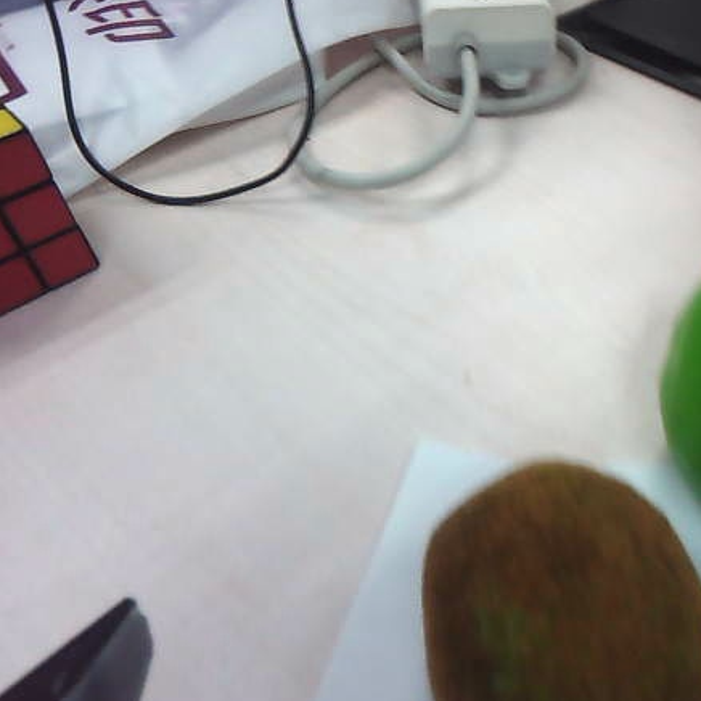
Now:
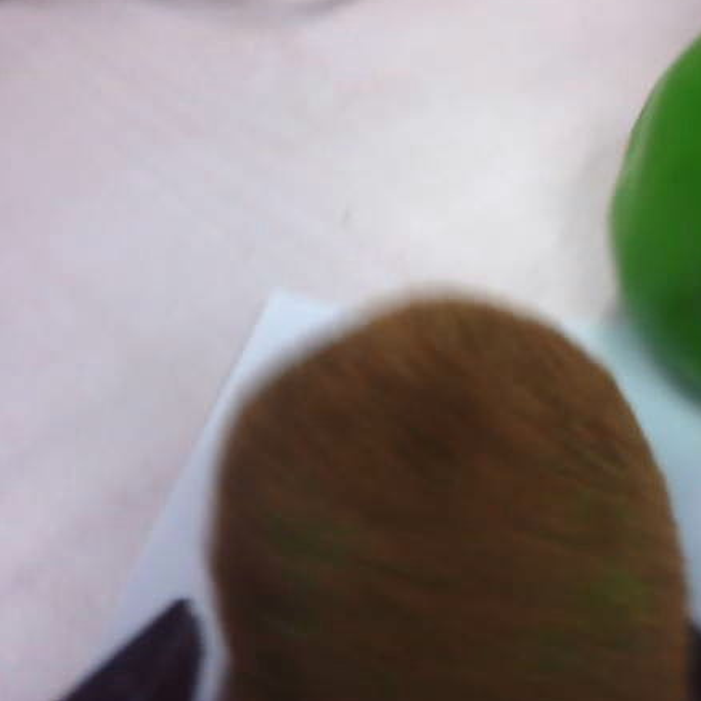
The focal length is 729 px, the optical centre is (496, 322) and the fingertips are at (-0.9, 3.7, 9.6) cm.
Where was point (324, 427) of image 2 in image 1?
[495, 552]
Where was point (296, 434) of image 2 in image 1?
[478, 557]
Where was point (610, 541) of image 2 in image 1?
[678, 625]
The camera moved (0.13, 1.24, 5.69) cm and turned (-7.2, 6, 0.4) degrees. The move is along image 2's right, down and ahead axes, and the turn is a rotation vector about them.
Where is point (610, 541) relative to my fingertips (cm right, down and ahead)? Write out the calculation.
Match in image 1: (678, 625)
Lens distortion: small
Without the rotation = (678, 625) rotated by (7.2, -6, -0.4) degrees = (594, 517)
Disparity in y = 517 - 541 = -24 px
Pixels from centre = 517 - 322 = 195 px
Depth = (focal length × move down - pixels from centre × move ahead) / disparity = (729 × 1.24 - 195 × 5.69) / (-24) = (903.96 - 1109.55) / (-24) = -205.59 / (-24) = 8.6 cm
Right of the camera = (x - centre x) × depth / focal length = (610 - 496) × 8.6 / 729 = 1.3 cm
Down from the camera = (y - centre y) × depth / focal length = (541 - 322) × 8.6 / 729 = 2.6 cm
Offset = (right, down, depth) - fingertips = (1.3, 2.6, 8.6) - (-0.9, 3.7, 9.6) = (2.2, -1.1, -1.0) cm
Between the fingers? maybe
